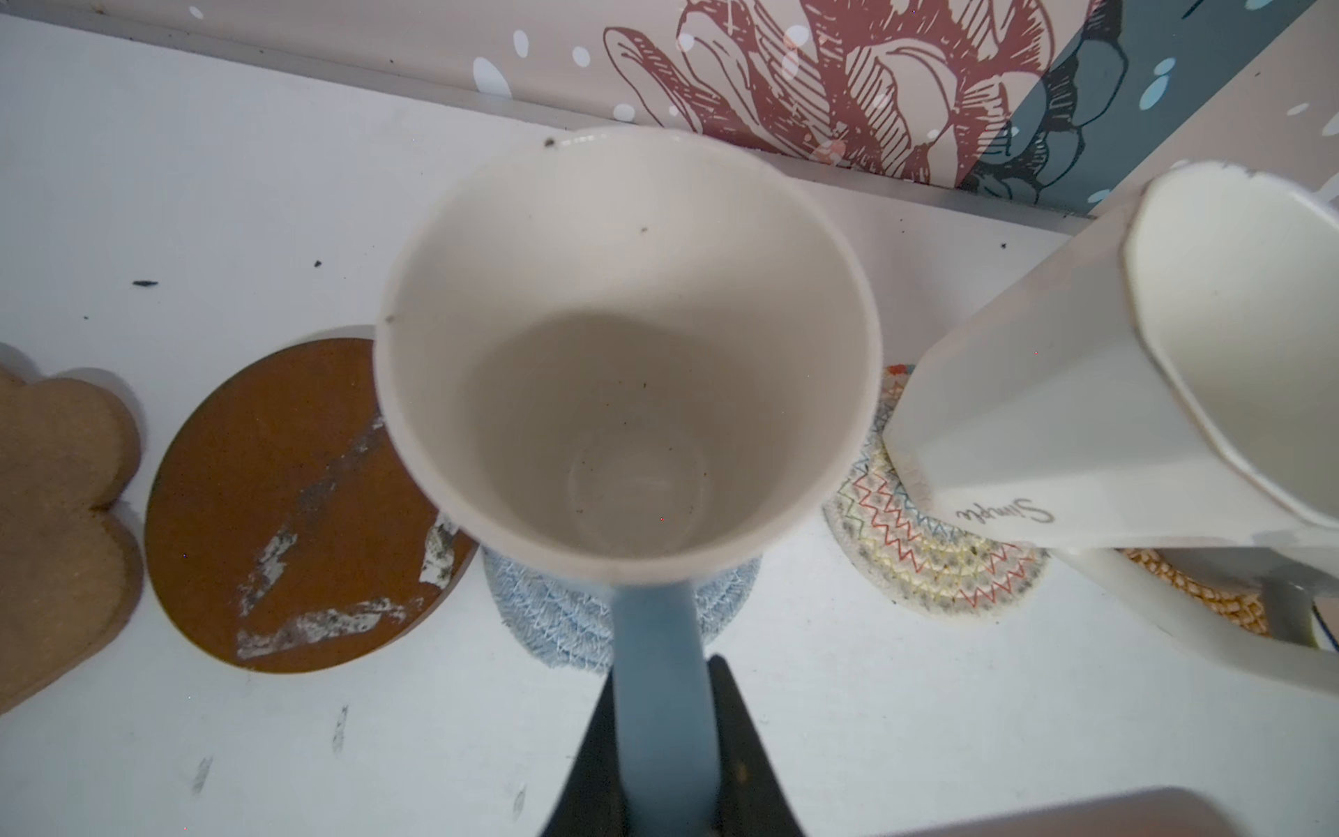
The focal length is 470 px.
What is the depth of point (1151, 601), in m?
0.144
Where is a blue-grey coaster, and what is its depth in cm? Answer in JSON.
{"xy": [555, 620], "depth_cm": 16.9}
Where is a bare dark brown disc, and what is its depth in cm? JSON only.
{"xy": [304, 553], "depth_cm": 15.9}
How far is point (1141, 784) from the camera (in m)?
0.183
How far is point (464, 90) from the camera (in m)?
0.264
